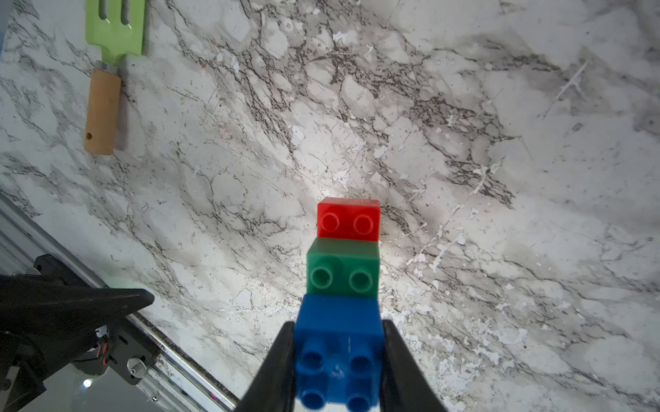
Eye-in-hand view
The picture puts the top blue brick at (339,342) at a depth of 74 millimeters.
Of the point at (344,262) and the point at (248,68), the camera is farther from the point at (248,68).
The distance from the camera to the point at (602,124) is 184 millimeters.
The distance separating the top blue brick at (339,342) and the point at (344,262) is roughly 26 millimeters.
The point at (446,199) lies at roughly 214 millimeters from the camera.
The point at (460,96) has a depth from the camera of 198 millimeters.
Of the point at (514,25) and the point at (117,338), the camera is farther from the point at (117,338).
